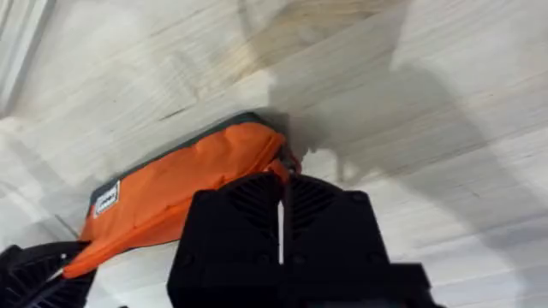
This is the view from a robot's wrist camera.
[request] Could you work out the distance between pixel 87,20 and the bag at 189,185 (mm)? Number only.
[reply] 170
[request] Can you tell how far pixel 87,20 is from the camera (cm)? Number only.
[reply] 26.8
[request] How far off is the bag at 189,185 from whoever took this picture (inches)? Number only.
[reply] 9.4
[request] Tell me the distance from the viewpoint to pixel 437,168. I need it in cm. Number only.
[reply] 27.9
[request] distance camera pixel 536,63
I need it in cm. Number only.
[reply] 23.3
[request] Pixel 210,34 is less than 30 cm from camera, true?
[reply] yes
